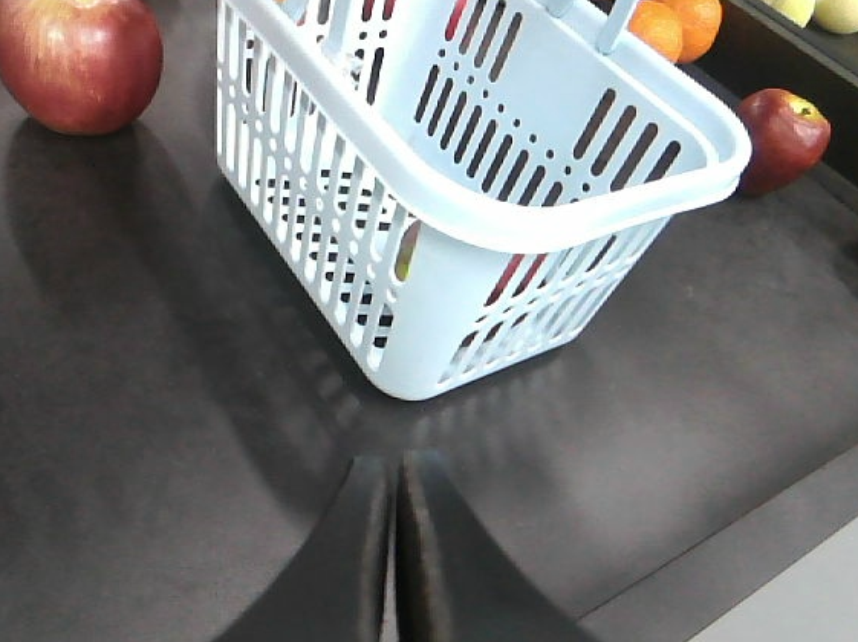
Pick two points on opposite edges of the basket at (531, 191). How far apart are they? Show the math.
Real size ≈ 26.4 cm
Edges: (237, 191), (731, 191)
Apparent size = 731 - 237 = 494 px
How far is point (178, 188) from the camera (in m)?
0.465
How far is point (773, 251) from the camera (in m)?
0.588
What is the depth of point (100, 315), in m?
0.385
